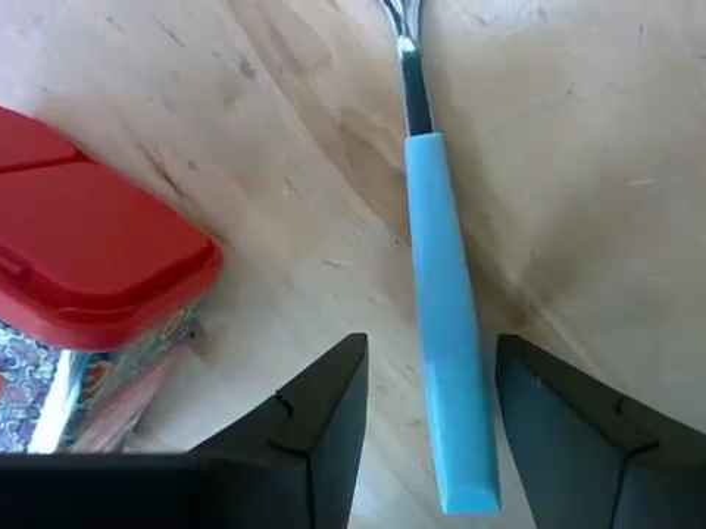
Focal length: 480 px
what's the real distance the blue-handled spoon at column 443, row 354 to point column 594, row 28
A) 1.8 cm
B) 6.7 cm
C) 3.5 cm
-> B) 6.7 cm
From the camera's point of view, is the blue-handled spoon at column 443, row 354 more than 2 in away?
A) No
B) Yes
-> B) Yes
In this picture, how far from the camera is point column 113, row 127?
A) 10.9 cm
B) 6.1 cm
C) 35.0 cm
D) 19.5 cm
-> A) 10.9 cm
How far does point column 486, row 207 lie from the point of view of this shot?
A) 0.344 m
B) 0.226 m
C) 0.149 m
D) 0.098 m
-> D) 0.098 m
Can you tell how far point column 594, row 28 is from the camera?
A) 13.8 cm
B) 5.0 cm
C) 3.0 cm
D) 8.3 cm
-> D) 8.3 cm
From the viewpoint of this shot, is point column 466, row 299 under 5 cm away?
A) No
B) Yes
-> A) No
